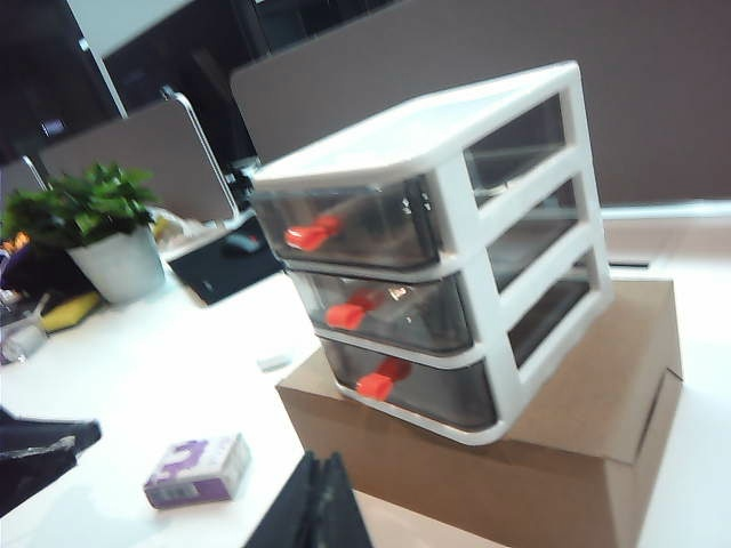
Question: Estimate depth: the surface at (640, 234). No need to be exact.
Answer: That's 626 millimetres.

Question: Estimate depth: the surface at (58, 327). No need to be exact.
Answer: That's 972 millimetres.

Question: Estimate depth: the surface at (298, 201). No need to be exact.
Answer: That's 272 millimetres.

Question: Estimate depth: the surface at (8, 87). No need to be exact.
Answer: That's 3627 millimetres.

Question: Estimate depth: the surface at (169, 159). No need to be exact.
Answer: That's 1341 millimetres.

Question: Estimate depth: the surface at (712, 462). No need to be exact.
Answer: That's 326 millimetres.

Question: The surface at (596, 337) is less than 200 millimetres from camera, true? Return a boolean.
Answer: False

